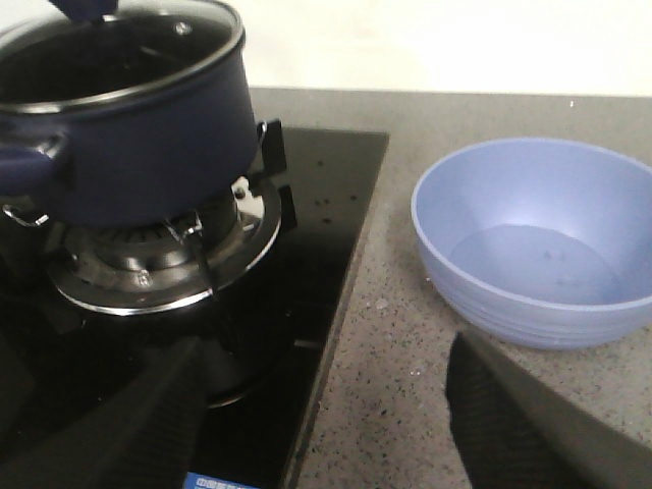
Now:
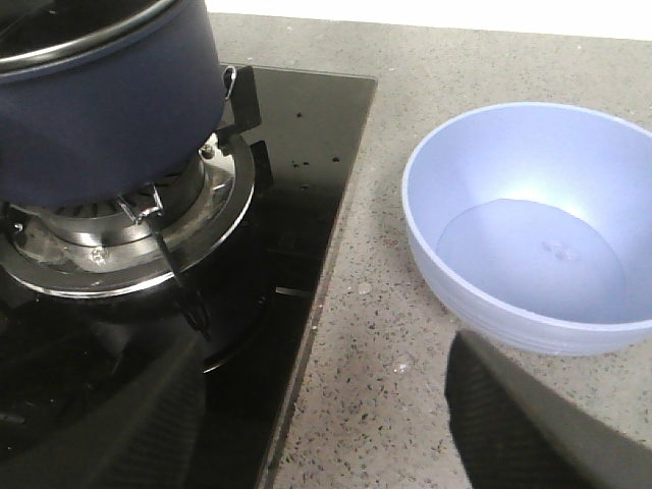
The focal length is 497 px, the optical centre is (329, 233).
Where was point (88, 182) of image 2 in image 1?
[143, 204]
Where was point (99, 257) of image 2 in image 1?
[144, 279]
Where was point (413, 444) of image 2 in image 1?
[430, 435]
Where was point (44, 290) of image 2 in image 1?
[94, 308]
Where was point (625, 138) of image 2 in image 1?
[608, 162]
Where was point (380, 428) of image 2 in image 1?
[399, 422]
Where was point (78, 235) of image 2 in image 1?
[127, 260]
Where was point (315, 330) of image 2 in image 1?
[337, 340]
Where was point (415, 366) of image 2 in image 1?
[430, 368]
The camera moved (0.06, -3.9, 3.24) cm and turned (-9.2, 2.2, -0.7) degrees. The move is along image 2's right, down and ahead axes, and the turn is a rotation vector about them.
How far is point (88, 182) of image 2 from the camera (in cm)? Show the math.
Match in image 1: (143, 204)
Lens distortion: small
Corrected for the turn = (143, 204) rotated by (9.2, -2.2, 0.7) degrees = (117, 119)
Shift in y = 119 - 182 = -63 px
Pixels from centre = 119 - 233 = -114 px
Depth = (focal length * move down - pixels from centre * move ahead) / shift = (497 * (-3.9) - (-114) * 3.24) / (-63) = (-1938.3 - (-369.36)) / (-63) = -1568.94 / (-63) = 24.9 cm
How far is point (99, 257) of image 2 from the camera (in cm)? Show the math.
Match in image 1: (144, 279)
Lens distortion: small
Corrected for the turn = (144, 279) rotated by (9.2, -2.2, 0.7) degrees = (122, 197)
Shift in y = 197 - 257 = -60 px
Pixels from centre = 197 - 233 = -36 px
Depth = (focal length * move down - pixels from centre * move ahead) / shift = (497 * (-3.9) - (-36) * 3.24) / (-60) = (-1938.3 - (-116.64)) / (-60) = -1821.66 / (-60) = 30.4 cm
